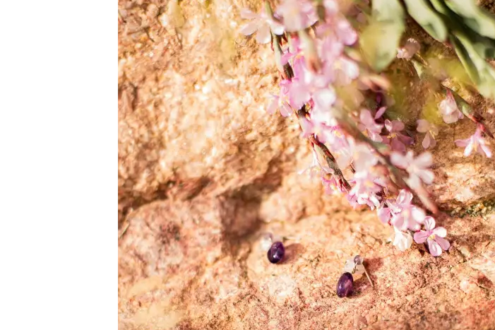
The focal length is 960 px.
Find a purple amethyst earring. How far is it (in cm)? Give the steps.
Location: (349, 276)
Edge pixels: (340, 296), (361, 257)
Apparent span = √((361 - 340)² + (296 - 257)²) = 44 px
Real span ≈ 1.6 cm
Distance = focal length · real span / apparent span = 960 · 1.6 / 44 = 34.9 cm
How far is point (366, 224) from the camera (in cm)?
36.5
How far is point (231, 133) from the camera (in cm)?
36.2
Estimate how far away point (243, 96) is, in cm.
35.6
